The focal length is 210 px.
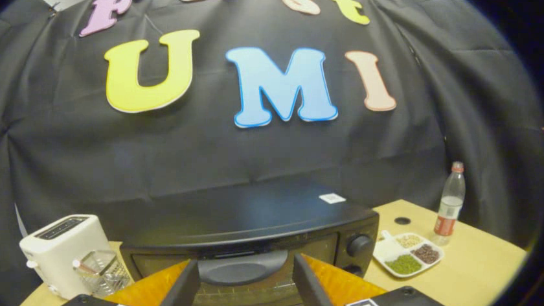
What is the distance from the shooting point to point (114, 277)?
25.9 cm

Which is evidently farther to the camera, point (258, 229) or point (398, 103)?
point (398, 103)

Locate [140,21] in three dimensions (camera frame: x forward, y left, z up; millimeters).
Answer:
(553, 495, 633)

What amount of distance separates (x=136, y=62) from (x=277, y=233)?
729 mm

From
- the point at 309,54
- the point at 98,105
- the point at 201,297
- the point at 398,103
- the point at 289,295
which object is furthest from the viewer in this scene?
the point at 398,103

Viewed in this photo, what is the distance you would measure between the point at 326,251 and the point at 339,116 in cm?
59.0

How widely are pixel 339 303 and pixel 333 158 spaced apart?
0.66 meters

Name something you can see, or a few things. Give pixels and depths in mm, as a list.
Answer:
- oven (245,234): 238 mm

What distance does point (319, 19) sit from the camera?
0.76 m

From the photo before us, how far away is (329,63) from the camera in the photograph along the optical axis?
74.1 centimetres

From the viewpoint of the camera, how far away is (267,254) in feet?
0.73

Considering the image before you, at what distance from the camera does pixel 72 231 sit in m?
0.25

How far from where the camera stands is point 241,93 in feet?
2.09

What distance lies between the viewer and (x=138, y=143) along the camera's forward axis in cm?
53.6

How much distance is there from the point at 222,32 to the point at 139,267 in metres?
0.82

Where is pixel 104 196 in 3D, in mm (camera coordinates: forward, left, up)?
(496, 537, -155)

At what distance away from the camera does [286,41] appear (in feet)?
2.30
